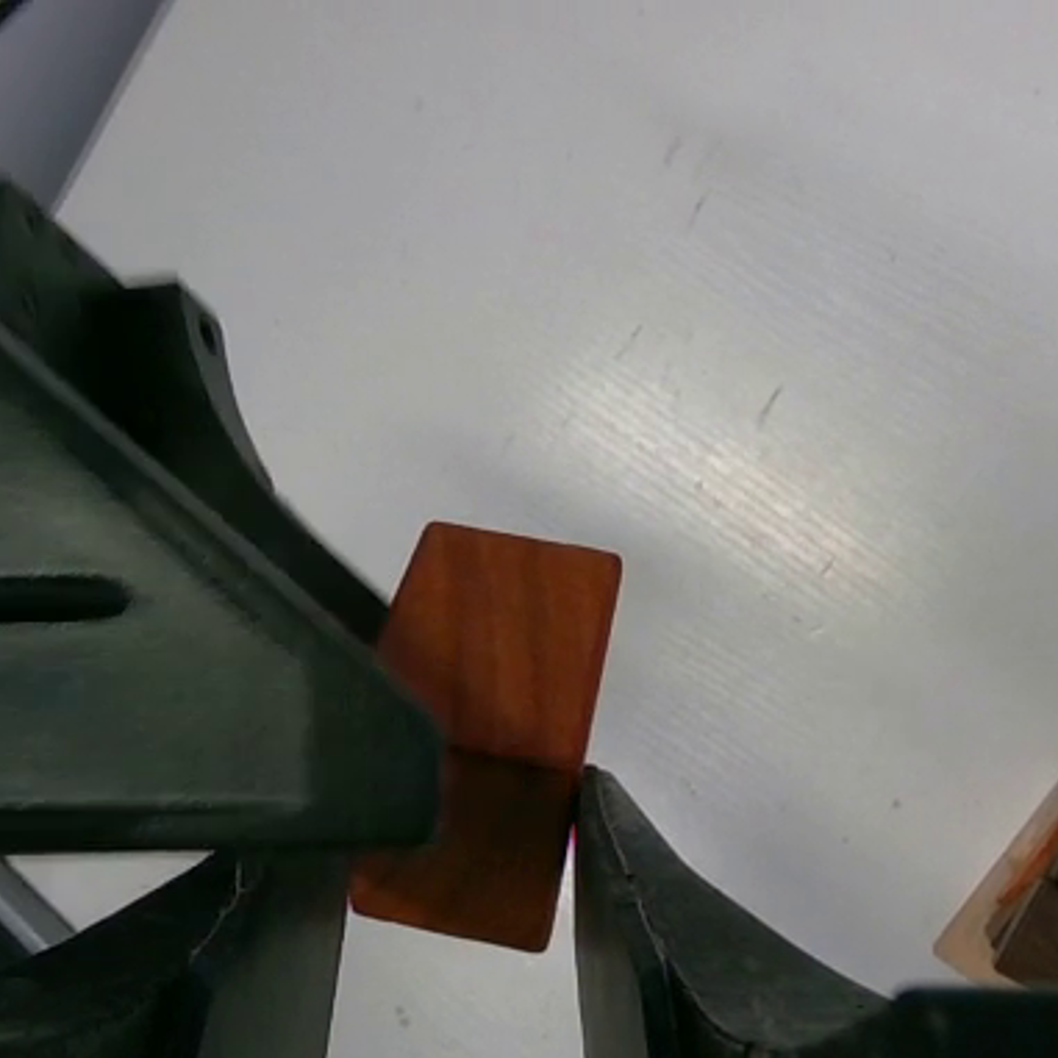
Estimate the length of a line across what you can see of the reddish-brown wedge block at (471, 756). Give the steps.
Real span ≈ 5.7 cm
Endpoints: (436, 932), (515, 537)
Span in the image = √((515 − 436)² + (932 − 537)²) = 403 px
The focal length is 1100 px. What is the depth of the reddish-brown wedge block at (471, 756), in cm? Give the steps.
Distance = focal length × real span / span in the image = 1100 × 5.7 / 403 = 15.6 cm
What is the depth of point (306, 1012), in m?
0.113
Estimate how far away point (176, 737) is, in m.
0.096
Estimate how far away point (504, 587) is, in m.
0.150
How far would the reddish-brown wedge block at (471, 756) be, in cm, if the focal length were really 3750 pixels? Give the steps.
Distance = focal length × real span / span in the image = 3750 × 5.7 / 403 = 53.0 cm
